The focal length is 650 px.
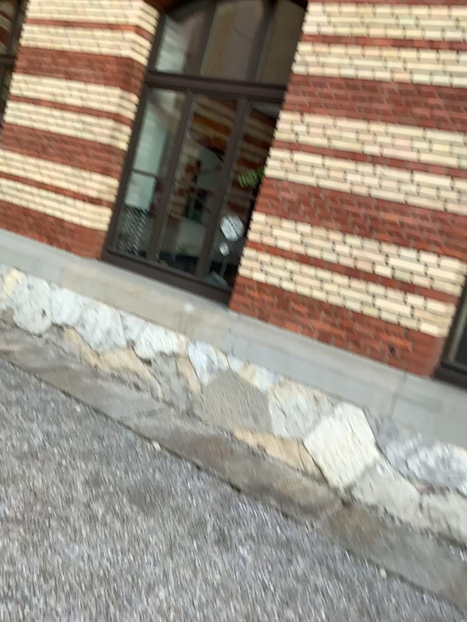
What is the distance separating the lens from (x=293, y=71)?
4890 millimetres

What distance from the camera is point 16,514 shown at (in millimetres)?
3202

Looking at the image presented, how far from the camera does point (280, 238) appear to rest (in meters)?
4.86

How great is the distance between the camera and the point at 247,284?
4983 millimetres

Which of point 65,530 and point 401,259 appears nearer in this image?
point 65,530

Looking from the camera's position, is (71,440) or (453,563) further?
(71,440)

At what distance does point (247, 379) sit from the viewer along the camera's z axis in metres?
4.80

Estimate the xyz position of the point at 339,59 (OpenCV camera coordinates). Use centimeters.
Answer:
(76, -180, 465)

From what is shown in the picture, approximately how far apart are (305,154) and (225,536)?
8.90ft

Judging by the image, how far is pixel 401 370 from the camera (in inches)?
172

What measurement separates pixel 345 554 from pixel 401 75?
3075 mm

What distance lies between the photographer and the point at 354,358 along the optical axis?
4495mm

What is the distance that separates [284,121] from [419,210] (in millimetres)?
1305

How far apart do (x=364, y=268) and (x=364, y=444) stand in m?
1.17

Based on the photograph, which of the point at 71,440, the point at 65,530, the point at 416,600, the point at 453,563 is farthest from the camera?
the point at 71,440

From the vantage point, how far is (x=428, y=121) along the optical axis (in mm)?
4274

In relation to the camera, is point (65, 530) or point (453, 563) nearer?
point (65, 530)

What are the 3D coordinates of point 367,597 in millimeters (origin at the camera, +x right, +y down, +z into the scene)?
(668, 1436, 3360)

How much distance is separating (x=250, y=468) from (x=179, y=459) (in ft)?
1.61

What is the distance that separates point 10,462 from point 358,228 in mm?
2694

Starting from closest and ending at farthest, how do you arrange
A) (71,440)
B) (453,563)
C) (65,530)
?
(65,530) → (453,563) → (71,440)

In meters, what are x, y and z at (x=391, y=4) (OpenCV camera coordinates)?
(1.09, -2.11, 4.45)

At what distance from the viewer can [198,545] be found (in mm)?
3424
